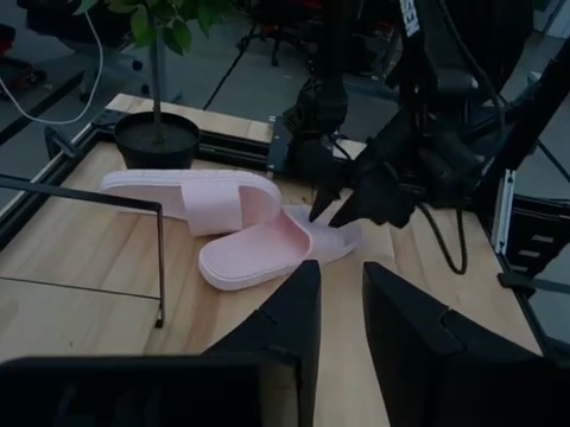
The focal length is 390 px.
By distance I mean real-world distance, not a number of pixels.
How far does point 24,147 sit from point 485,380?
2.511m

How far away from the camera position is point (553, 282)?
6.440 feet

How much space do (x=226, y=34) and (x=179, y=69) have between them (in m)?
1.159

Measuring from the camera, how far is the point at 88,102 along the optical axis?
2.556 meters

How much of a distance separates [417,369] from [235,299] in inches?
17.73

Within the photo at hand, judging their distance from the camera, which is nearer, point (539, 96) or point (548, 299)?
point (539, 96)

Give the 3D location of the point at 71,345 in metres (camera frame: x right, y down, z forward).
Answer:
(-0.207, 0.129, 0.382)

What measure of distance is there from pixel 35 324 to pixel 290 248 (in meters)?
0.302

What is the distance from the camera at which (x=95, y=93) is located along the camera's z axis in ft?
8.588

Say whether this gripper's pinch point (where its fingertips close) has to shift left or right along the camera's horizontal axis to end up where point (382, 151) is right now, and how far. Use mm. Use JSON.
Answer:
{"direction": "right", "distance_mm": 105}

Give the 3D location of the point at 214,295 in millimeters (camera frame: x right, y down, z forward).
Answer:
(-90, 106, 500)

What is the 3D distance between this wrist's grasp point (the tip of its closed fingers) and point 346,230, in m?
0.486

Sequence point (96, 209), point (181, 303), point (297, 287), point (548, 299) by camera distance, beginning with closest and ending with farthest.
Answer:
point (297, 287) → point (181, 303) → point (96, 209) → point (548, 299)

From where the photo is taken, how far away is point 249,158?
731 millimetres

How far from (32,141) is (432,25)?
2315mm

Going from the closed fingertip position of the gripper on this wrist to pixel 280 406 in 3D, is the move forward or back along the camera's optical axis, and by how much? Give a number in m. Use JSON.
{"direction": "back", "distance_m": 0.063}

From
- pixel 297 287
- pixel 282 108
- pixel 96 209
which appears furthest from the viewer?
pixel 282 108

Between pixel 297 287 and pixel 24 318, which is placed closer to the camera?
pixel 297 287

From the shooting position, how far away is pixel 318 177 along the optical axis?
50.6 centimetres

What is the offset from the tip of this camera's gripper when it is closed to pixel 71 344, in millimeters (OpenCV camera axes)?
(-223, 108, 274)

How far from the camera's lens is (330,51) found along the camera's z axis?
57.4 centimetres

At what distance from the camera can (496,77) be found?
2.035 m

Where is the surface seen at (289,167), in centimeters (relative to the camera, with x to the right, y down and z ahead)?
(0.9, -8.5, 71.7)

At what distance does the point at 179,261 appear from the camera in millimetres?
532

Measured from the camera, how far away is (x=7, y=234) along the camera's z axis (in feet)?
1.665

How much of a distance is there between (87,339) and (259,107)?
8.803 ft
